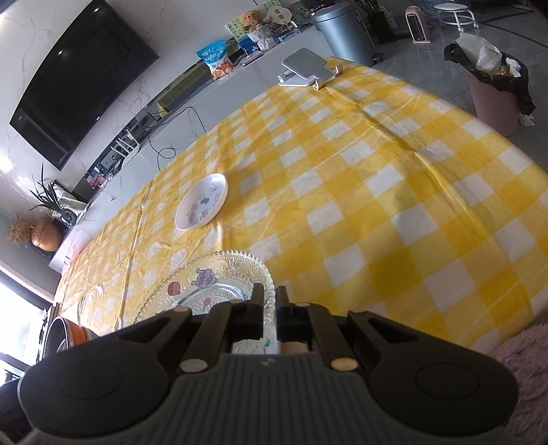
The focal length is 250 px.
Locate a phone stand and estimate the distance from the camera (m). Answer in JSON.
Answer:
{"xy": [306, 67], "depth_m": 0.383}

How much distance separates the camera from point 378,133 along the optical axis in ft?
0.809

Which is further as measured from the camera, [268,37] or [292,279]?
[268,37]

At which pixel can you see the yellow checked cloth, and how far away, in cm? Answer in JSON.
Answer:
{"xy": [376, 191], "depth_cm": 20.9}

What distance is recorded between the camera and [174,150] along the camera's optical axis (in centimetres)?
151.8

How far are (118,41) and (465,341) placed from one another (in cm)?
186.4

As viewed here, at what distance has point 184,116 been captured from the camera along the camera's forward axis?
138.7 centimetres

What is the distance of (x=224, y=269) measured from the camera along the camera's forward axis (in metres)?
0.180

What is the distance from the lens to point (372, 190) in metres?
0.212

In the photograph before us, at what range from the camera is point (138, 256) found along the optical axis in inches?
15.54

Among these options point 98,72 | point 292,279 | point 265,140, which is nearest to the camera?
point 292,279

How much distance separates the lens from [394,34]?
117.8 centimetres

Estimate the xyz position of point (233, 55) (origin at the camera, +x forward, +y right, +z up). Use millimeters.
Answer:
(1390, -236, 1145)

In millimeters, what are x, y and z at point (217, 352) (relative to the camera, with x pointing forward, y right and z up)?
(63, -14, -33)

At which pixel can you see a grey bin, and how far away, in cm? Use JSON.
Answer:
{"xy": [344, 33], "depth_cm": 101.1}

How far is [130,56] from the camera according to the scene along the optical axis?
114.2 cm

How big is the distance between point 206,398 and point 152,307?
0.172 metres

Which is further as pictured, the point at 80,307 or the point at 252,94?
the point at 252,94

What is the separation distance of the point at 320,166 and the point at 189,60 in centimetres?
160.0

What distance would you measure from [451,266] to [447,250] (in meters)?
0.013
